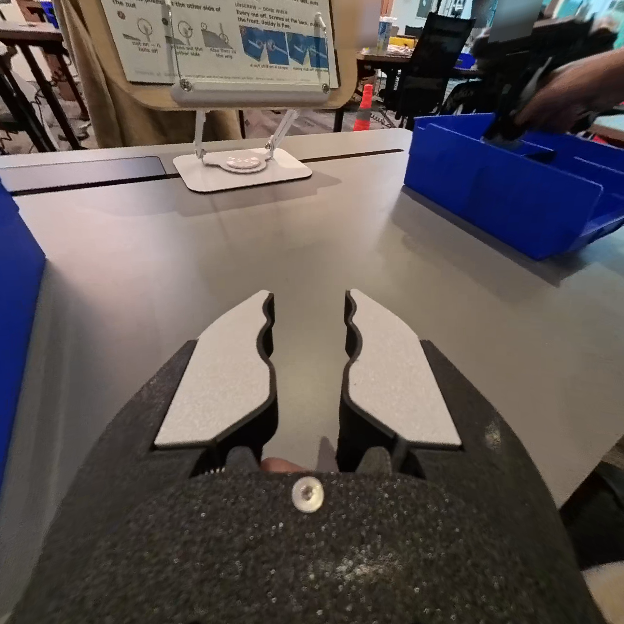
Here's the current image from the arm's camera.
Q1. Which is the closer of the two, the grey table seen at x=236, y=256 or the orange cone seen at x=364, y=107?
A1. grey table

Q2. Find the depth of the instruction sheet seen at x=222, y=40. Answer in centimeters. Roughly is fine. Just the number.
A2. 32

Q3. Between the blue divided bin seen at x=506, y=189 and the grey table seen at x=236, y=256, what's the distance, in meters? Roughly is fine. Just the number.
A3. 0.36

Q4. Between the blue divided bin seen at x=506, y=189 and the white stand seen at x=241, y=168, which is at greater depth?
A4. white stand

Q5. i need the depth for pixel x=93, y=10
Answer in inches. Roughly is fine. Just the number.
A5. 11

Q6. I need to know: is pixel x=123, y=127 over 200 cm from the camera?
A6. no

